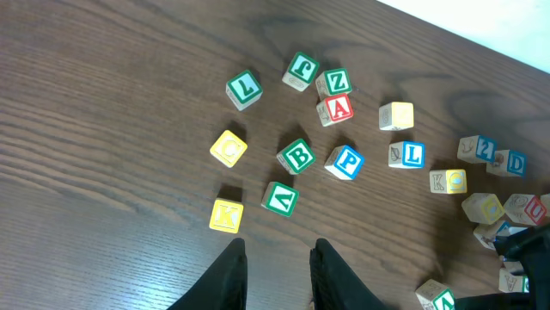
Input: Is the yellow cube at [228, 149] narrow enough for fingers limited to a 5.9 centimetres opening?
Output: Yes
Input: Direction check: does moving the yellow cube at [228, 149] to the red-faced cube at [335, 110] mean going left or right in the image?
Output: right
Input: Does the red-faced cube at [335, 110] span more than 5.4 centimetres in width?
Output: No
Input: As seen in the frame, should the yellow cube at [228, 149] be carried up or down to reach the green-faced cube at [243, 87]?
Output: up
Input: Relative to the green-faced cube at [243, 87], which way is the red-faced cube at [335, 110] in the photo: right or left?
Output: right
